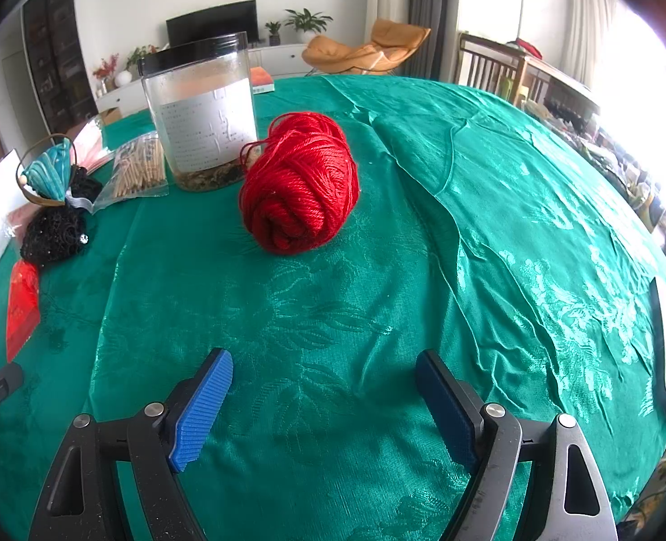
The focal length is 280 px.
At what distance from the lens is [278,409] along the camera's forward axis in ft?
0.328

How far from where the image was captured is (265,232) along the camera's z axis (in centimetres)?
12.7

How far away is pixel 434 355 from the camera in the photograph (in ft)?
0.329

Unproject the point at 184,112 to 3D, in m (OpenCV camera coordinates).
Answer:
(-0.095, -0.104, 0.141)

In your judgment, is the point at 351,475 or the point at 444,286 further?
the point at 444,286

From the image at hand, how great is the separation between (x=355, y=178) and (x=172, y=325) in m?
0.121

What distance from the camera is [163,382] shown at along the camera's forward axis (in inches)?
4.04

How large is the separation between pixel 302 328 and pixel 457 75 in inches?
97.82

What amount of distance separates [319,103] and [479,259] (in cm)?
28.8

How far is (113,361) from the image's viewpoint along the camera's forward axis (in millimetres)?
106

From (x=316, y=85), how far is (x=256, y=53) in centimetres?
232.5

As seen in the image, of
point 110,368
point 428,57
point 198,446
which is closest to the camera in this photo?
point 198,446

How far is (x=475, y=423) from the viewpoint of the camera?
63mm

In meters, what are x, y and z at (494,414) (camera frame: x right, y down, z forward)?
(0.049, 0.042, 0.065)

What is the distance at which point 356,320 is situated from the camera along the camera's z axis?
4.96 inches

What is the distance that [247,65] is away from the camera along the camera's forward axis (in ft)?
0.501

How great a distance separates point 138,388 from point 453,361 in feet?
0.482

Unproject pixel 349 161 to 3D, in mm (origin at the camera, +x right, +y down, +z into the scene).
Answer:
(9, -56, 135)

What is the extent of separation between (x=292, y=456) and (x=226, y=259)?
0.108 m

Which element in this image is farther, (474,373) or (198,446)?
(474,373)

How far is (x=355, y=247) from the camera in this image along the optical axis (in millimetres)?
155

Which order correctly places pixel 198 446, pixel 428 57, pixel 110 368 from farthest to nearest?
pixel 428 57, pixel 110 368, pixel 198 446

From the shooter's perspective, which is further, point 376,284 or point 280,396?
point 376,284
